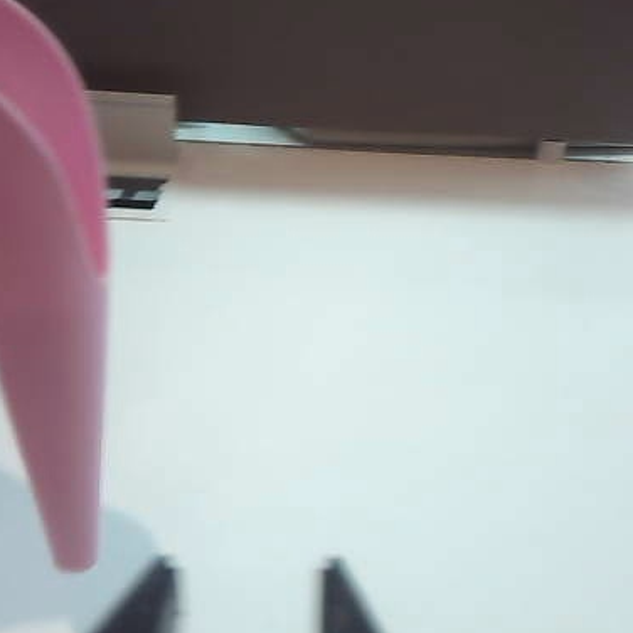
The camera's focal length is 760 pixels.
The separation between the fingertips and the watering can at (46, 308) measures 106 millimeters.
